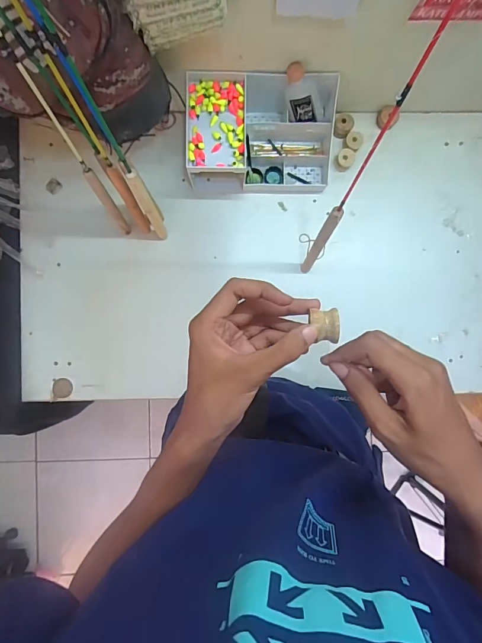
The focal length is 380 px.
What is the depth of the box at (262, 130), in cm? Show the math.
Endpoints: (185, 132), (333, 132)
True span ≈ 24.2 cm
Span in pixels = 333 − 185 = 148 px
Distance from the camera = focal length × true span ÷ span in pixels = 380 × 24.2 ÷ 148 = 62.1 cm
